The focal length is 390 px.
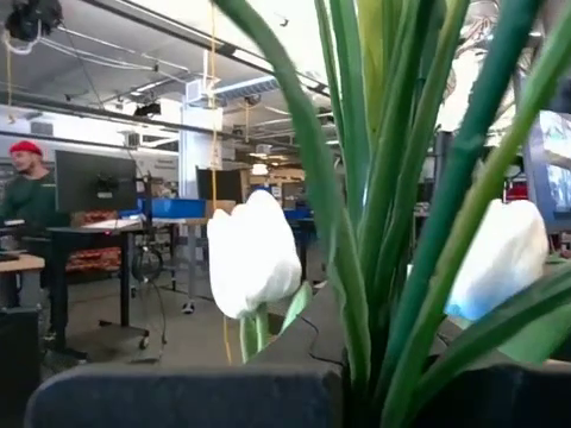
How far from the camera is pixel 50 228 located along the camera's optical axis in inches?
109.86

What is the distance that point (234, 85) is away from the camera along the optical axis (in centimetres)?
495.2

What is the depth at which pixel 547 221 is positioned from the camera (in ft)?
2.855

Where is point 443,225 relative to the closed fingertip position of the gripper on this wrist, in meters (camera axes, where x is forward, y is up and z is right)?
(-0.043, 0.018, 0.006)

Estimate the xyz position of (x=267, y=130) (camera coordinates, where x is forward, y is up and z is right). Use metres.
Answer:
(5.652, 1.212, -0.253)

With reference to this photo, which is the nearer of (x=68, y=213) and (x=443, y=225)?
(x=443, y=225)

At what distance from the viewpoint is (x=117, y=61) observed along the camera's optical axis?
4992 mm

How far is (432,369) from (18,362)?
2.490 metres

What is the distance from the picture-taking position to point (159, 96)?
17.672 feet

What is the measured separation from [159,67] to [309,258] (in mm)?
3176

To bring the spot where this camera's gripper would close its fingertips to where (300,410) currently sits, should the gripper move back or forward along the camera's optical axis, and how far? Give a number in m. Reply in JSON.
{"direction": "back", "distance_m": 0.072}

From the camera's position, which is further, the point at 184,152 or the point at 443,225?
the point at 184,152

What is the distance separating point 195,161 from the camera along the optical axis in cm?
538.5

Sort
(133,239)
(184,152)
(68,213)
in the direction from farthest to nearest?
(184,152)
(133,239)
(68,213)

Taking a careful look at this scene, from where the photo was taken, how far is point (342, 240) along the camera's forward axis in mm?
70

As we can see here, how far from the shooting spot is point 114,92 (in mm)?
5275

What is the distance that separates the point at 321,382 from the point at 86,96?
236.76 inches

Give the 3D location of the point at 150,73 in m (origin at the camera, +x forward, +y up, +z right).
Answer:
(5.195, 1.828, -1.735)

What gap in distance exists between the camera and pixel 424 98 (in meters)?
0.075

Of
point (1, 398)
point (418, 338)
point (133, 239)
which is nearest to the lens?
point (418, 338)

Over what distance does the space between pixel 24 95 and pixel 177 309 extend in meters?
3.280

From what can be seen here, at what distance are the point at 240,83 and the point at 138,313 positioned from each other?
2955mm

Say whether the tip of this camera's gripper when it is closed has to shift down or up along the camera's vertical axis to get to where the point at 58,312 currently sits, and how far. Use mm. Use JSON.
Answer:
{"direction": "down", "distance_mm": 692}

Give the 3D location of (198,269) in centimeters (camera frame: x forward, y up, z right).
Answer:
(452.9, -63.6, -98.8)

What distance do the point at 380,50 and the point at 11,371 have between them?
2.427 meters

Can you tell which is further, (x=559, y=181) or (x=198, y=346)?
(x=198, y=346)

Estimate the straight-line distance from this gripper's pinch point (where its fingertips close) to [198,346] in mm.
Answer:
3223
